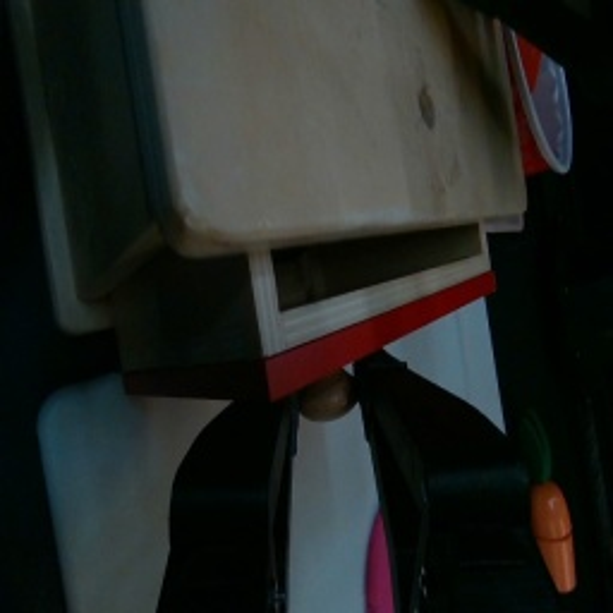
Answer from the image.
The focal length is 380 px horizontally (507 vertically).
For this image, determine the depth of point x=556, y=563. Answer in a sentence.
Answer: It's roughly 0.315 m from the lens.
